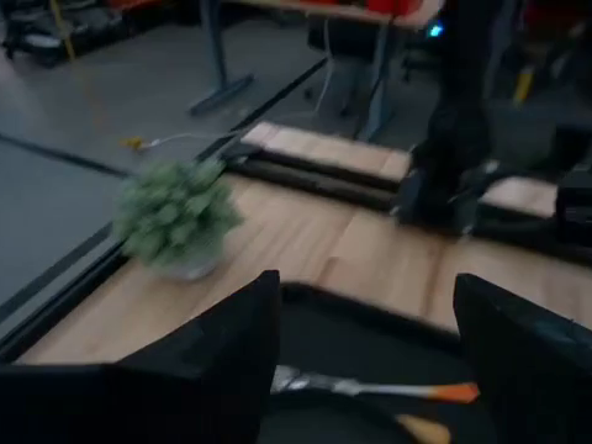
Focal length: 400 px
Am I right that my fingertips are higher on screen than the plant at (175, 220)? no
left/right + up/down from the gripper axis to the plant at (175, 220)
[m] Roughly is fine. left: 0.19 m, down: 0.09 m
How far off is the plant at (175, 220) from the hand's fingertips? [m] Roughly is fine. around 0.38 m
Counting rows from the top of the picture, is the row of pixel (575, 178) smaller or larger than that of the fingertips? smaller
